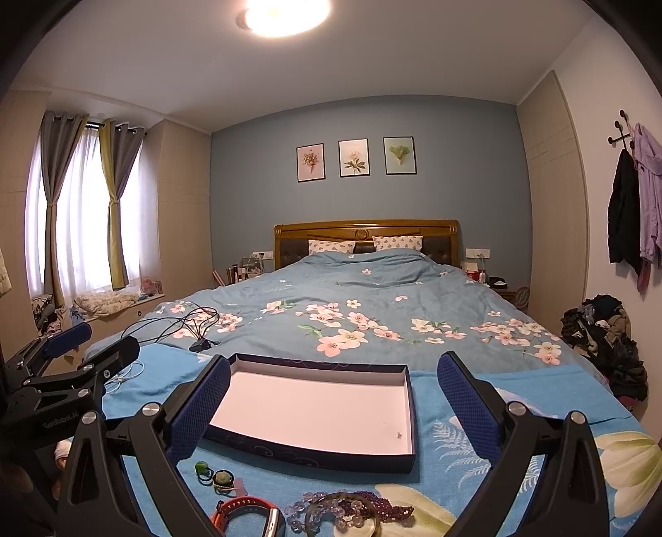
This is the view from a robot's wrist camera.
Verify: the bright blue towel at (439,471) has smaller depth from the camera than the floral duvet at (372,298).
Yes.
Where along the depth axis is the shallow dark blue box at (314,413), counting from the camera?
0.31 meters.
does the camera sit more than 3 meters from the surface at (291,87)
No.
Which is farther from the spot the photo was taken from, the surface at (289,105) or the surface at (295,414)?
The surface at (289,105).
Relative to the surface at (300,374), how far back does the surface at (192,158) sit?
1.95 meters.
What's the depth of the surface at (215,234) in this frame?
2.82 meters.
